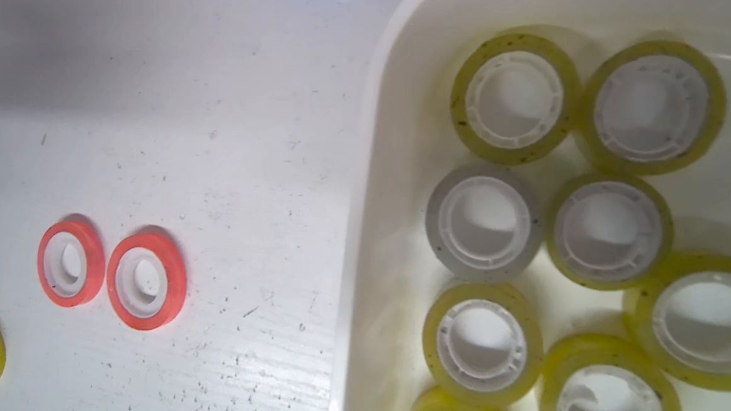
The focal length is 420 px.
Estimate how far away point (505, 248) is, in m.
0.18
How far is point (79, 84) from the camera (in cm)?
27.4
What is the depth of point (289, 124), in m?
0.22
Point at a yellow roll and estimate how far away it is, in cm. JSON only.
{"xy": [716, 318], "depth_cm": 16.4}
